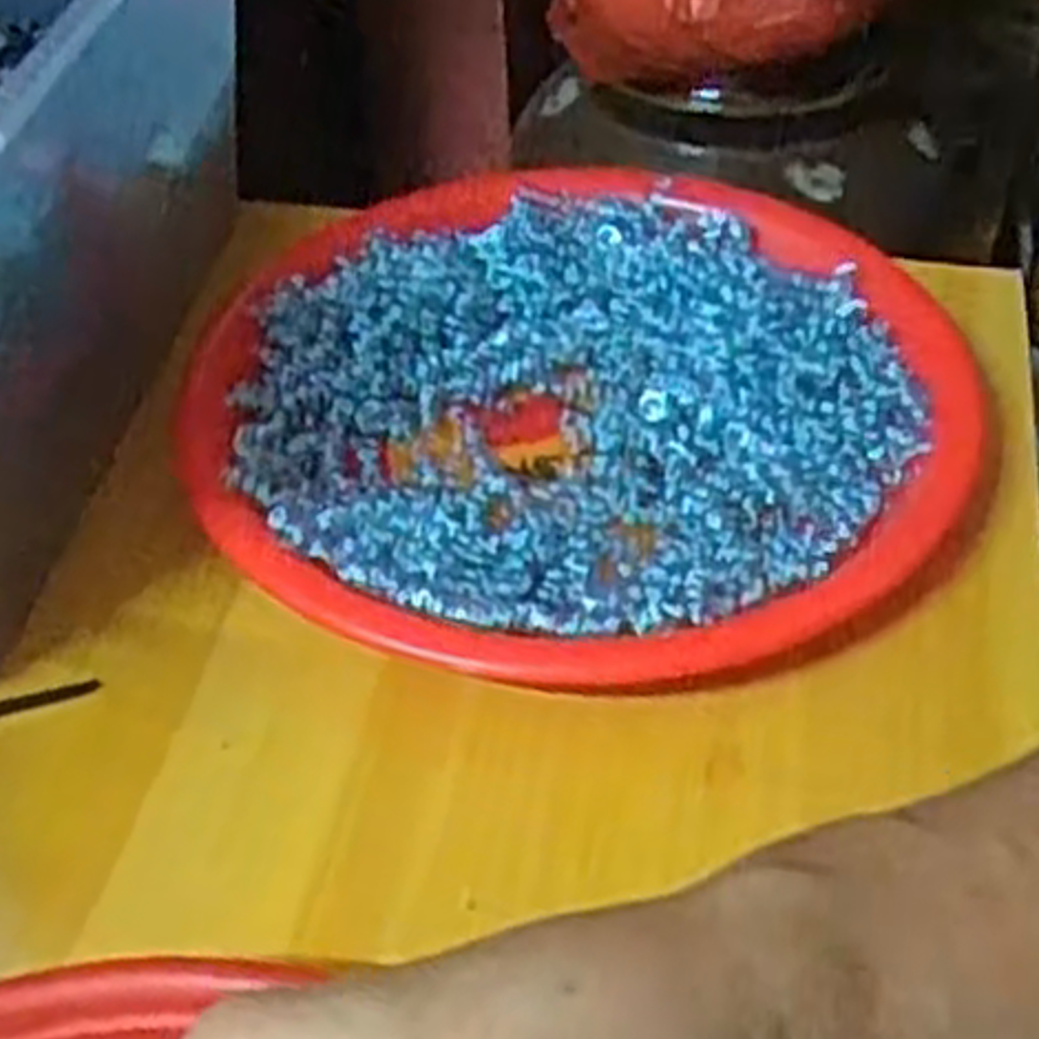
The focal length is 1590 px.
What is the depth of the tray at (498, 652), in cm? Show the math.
Opposite edges: (175, 428), (995, 433)
Real span ≈ 24.3 cm
Span in the image = √((995 - 175)² + (433 - 428)²) = 820 px
Depth = focal length × real span / span in the image = 1590 × 24.3 / 820 = 47.1 cm
